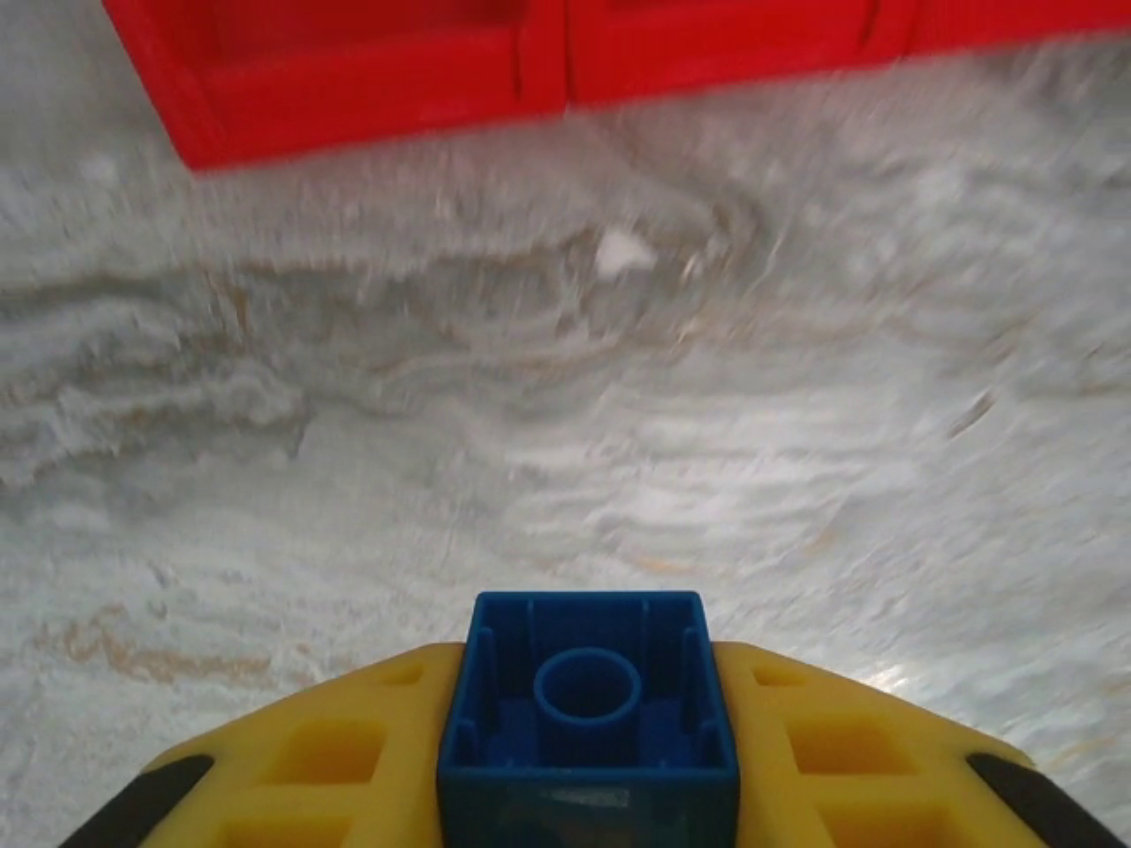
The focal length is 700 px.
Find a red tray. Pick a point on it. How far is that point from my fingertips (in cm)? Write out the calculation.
Where the fingertips would meet: at (583, 685), depth: about 9.3 cm
Red tray: at (250, 80), depth: about 19.7 cm
Ahead = object depth - fingertip depth = 19.7 - 9.3 = 10.4 cm
Right of the fingertips: about -9.4 cm
Down from the fingertips: about -13.4 cm
Total distance = sqrt(ahead^2 + right^2 + down^2) = sqrt(10.4^2 + (-9.4)^2 + (-13.4)^2) = 19.4 cm
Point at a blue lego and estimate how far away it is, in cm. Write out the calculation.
Pixel: (587, 732)
Opposite edges: (447, 719), (727, 719)
Span in the image = 727 - 447 = 280 px
Real span: about 2.9 cm
Distance from the camera = focal length * real span / span in the image = 700 * 2.9 / 280 = 7.2 cm
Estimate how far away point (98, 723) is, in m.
0.21
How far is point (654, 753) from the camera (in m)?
0.08
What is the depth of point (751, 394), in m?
0.25
